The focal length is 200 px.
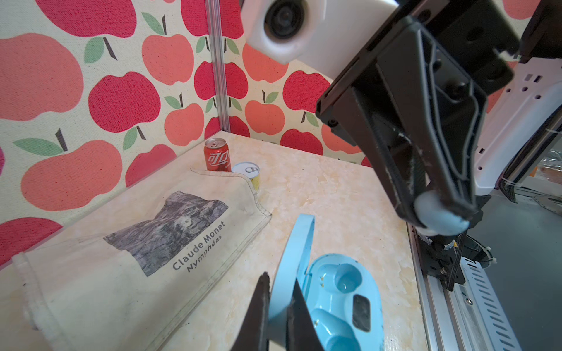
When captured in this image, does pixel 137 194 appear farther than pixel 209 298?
Yes

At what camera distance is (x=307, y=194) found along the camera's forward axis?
21.79 inches

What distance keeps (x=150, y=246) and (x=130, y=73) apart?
46.6 centimetres

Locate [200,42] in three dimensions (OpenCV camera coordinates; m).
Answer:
(-0.280, -0.439, 0.714)

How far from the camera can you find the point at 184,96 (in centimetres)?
70.3

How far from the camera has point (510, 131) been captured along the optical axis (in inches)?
11.69

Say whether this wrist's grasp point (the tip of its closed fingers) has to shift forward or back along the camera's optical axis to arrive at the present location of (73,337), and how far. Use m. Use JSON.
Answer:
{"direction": "forward", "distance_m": 0.122}

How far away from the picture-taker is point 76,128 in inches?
17.60

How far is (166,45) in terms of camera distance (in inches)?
23.73

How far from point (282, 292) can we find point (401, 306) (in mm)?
376

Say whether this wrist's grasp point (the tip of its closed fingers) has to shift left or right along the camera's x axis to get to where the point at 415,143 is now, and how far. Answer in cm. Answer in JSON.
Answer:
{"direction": "right", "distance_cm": 5.8}

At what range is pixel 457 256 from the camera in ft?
1.219

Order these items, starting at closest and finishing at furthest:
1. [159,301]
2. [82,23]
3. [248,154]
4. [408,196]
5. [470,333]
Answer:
[408,196]
[159,301]
[470,333]
[82,23]
[248,154]

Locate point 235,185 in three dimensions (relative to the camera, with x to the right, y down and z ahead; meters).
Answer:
(-0.095, 0.028, 0.447)

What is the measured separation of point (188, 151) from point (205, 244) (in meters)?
0.485

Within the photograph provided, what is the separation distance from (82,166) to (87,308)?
0.378m

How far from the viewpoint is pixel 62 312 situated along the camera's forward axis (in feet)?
0.719

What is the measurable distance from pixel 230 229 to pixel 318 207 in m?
0.237

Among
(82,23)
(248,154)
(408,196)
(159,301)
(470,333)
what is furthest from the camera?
(248,154)

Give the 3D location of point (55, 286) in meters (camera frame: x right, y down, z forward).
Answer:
(-0.268, 0.130, 0.237)

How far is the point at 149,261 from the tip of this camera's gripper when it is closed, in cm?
28.3

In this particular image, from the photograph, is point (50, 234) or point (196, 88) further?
point (196, 88)

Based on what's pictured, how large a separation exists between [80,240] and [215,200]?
23.8 centimetres

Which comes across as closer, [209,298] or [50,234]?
[209,298]

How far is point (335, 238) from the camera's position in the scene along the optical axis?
44.0cm

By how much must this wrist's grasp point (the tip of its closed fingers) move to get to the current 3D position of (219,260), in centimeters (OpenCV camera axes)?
(-10.9, 10.5, 27.3)

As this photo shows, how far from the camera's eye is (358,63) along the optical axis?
10.9 cm
